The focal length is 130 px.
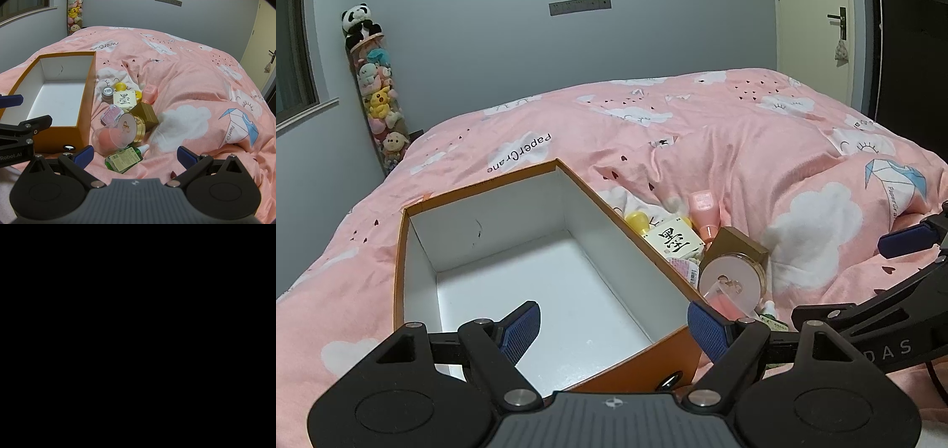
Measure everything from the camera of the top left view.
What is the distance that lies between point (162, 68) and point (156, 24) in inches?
69.48

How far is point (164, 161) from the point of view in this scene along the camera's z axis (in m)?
0.219

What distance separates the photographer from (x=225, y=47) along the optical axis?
1675mm

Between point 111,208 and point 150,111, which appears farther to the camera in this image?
point 150,111

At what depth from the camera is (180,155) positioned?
13.1 centimetres

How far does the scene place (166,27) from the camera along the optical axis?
165.6cm

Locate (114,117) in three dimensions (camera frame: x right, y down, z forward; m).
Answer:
(-0.056, 0.005, 0.330)

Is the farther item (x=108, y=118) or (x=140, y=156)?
(x=108, y=118)

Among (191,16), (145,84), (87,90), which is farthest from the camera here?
(191,16)

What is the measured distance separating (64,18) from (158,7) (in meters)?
1.500

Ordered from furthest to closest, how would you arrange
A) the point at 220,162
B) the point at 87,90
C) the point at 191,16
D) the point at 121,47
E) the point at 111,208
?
the point at 191,16 > the point at 121,47 > the point at 87,90 > the point at 220,162 > the point at 111,208

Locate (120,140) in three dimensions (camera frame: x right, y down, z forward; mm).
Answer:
(-33, 51, 269)

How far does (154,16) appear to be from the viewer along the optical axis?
154.8 centimetres

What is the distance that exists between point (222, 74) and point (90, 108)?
0.788 metres

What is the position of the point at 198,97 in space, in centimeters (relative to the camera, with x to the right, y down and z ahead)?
(15.5, -4.7, 29.9)

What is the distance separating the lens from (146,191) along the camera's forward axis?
1.87 inches

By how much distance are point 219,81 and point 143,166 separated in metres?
0.340

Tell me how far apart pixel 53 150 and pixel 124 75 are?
0.354 meters

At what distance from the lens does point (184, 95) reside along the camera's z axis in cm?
30.6

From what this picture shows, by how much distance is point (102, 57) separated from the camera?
0.587m

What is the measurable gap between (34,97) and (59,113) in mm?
127

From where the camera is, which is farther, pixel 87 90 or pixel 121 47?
pixel 121 47

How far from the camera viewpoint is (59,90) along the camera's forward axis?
383 mm
